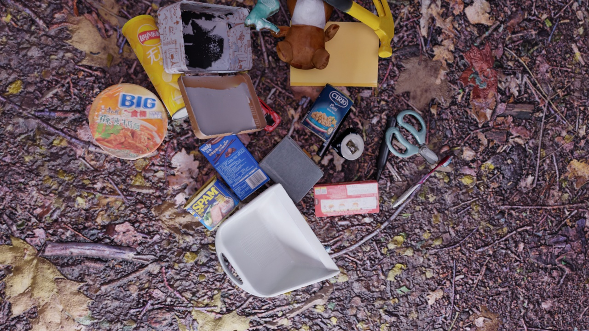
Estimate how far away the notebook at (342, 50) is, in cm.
96.3
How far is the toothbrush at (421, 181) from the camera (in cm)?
103.8
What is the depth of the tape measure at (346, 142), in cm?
98.5
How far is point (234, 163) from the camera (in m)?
0.96
